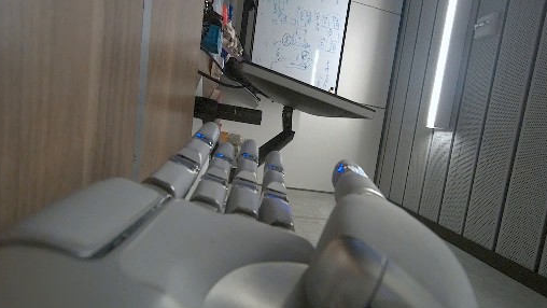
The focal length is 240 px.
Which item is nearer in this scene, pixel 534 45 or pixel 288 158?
pixel 534 45

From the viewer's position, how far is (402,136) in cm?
209.5

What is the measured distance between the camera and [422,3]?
2.062 metres

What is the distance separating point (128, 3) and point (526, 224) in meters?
1.705

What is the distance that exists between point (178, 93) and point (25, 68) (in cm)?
26.6

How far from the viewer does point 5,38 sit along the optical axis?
0.118 metres

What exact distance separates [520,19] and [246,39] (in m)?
1.764

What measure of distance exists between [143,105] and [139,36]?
63 mm

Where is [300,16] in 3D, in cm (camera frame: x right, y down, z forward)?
(23.4, -104.4, 196.5)

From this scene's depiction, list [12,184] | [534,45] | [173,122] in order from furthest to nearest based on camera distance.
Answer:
[534,45] → [173,122] → [12,184]

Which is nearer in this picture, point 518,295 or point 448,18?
point 518,295

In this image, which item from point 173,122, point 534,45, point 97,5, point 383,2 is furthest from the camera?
point 383,2

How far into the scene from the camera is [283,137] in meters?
0.857

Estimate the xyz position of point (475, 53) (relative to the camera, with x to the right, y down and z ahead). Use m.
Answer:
(1.342, -0.616, 1.495)

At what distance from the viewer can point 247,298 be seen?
0.055 meters

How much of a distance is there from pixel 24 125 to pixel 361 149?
2495 millimetres

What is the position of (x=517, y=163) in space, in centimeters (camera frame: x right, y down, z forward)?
(129.7, 4.5, 117.4)

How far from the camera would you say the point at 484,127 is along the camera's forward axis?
4.515 feet

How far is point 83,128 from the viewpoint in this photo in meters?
0.177

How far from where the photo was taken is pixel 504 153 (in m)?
1.244

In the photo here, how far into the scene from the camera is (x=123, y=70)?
21.9 centimetres

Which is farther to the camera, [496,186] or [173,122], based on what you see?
[496,186]

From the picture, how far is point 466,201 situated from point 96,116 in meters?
1.851
